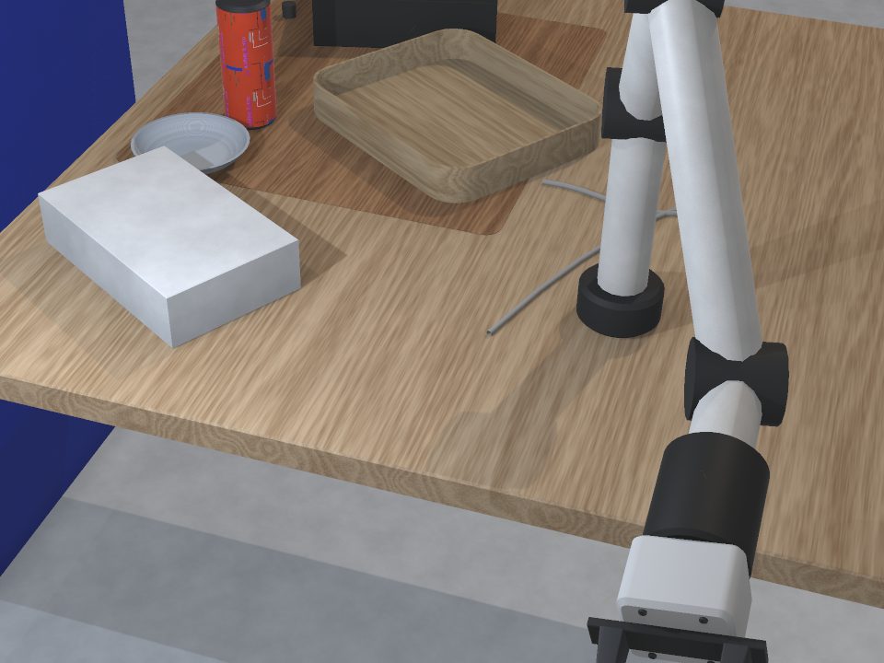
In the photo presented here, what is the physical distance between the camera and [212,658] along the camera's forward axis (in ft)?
6.082

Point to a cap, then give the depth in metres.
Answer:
(288, 9), 1.630 metres

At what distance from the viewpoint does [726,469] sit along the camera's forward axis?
0.829m

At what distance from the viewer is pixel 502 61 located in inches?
59.40

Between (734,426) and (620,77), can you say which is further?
(620,77)

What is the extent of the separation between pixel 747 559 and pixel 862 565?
200 mm

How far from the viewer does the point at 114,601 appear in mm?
1929

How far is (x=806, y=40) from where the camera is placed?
5.323ft

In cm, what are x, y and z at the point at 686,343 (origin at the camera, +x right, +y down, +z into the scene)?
(20.2, 1.0, 116.2)

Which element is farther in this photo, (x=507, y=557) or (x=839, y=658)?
(x=507, y=557)

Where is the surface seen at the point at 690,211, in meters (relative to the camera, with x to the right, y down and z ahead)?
(0.157, -0.076, 0.888)

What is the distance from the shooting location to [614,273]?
1.142 metres

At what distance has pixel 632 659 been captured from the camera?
186.7 cm

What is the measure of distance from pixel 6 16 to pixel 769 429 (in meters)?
1.098

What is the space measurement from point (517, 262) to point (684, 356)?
18.6cm

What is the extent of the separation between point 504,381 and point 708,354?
252 millimetres

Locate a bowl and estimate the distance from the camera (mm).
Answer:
(195,139), 1401 mm

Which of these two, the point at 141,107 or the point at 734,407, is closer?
the point at 734,407

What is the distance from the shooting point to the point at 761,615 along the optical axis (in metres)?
1.932
